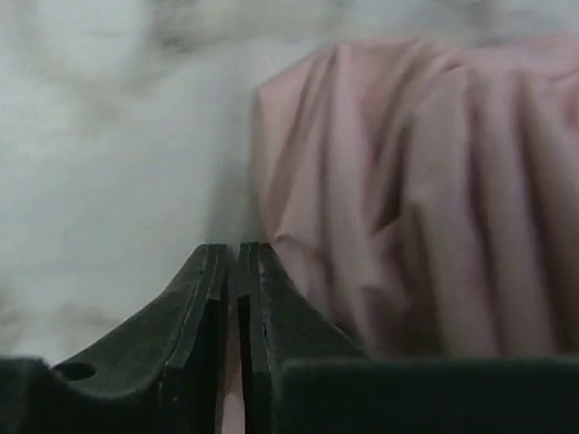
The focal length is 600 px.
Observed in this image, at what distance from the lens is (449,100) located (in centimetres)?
14.6

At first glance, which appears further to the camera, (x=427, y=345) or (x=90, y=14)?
(x=427, y=345)

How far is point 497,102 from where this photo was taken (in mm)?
146

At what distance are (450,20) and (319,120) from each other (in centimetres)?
3.8

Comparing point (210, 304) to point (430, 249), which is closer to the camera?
point (210, 304)

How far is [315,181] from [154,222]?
0.04m

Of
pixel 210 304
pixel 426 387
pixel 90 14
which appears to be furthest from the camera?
pixel 90 14

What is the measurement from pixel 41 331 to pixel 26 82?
6.6 cm

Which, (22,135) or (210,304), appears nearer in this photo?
(210,304)

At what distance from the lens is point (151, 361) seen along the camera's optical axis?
7.6 centimetres

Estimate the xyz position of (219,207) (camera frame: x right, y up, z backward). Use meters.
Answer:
(-0.018, 0.003, -0.149)

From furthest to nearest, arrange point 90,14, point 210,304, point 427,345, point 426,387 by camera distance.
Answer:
point 427,345 > point 90,14 > point 210,304 > point 426,387

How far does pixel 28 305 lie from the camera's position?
0.505 feet

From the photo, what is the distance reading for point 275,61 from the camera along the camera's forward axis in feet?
0.45

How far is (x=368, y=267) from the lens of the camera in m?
0.15

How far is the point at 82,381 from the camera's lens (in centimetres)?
6.8

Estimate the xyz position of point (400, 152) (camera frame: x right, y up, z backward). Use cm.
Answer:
(2.8, 1.6, -15.1)

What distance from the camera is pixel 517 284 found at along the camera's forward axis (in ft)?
0.48

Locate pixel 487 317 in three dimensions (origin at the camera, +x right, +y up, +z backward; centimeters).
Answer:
(4.7, -2.4, -14.8)

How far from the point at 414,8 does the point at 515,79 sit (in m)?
0.03

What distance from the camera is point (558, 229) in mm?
142

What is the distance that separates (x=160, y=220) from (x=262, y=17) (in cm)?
5.6
